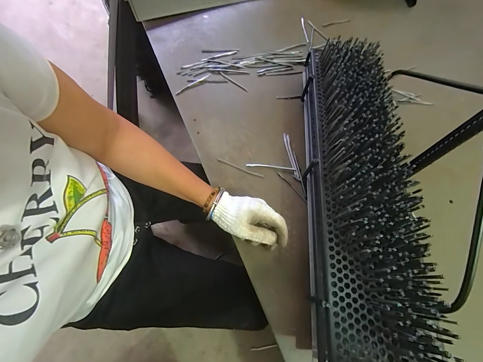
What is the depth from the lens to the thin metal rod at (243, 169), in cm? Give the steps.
Opposite edges: (216, 159), (263, 177)
True span across the line of sight ~ 10.5 cm
Apparent span = sqrt((263 - 216)**2 + (177 - 159)**2) = 50 px
Focal length ~ 220 px
Depth = focal length * true span / apparent span = 220 * 10.5 / 50 = 46.2 cm
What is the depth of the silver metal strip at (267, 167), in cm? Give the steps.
Opposite edges: (245, 164), (295, 168)
True span across the line of sight ~ 10.5 cm
Apparent span = sqrt((295 - 245)**2 + (168 - 164)**2) = 50 px
Depth = focal length * true span / apparent span = 220 * 10.5 / 50 = 46.2 cm
